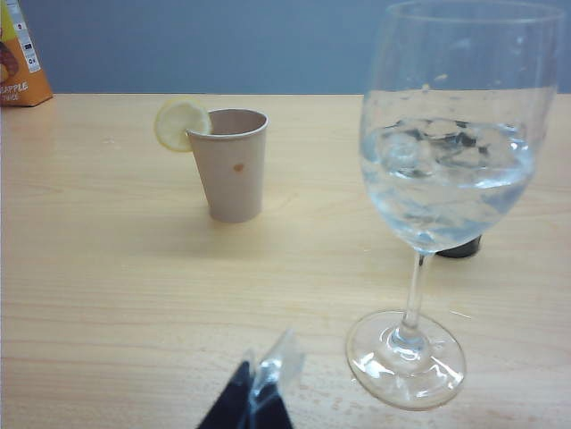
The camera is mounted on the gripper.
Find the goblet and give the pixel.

(x=446, y=161)

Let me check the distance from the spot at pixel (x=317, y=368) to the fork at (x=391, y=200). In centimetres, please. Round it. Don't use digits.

Not in frame.

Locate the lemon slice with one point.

(x=178, y=126)

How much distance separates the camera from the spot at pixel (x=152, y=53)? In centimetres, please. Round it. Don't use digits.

Seventy-four centimetres.

